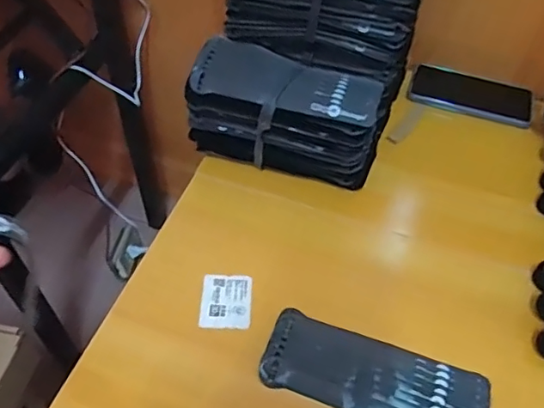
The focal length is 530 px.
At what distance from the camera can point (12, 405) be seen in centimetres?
66.2

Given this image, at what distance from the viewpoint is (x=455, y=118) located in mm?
709

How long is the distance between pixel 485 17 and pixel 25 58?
2.824 feet

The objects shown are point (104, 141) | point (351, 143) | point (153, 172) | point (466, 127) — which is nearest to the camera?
point (351, 143)

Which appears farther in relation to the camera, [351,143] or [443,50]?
[443,50]

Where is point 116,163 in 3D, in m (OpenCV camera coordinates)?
(-0.366, -0.095, 1.238)

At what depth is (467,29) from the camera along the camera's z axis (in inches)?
27.74

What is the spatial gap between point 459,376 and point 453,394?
0.020 meters

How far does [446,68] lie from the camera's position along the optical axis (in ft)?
2.447

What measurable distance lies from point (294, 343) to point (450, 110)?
1.368ft

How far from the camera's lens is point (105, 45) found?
31.16 inches

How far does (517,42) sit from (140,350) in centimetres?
59.8

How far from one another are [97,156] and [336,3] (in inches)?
31.78

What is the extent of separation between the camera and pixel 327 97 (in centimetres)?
55.5

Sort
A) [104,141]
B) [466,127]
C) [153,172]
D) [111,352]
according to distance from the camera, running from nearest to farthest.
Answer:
[111,352] → [466,127] → [153,172] → [104,141]

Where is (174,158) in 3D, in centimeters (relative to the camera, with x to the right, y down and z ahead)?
(-20.0, -9.3, 107.3)

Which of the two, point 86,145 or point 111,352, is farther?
point 86,145

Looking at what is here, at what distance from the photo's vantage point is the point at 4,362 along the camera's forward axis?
624mm

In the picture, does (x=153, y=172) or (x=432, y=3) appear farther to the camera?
(x=153, y=172)

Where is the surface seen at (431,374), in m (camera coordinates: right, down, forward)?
(0.145, 0.155, 0.478)

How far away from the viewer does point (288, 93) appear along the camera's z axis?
0.558m

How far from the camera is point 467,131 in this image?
0.694 m

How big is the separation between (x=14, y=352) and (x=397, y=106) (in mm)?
577
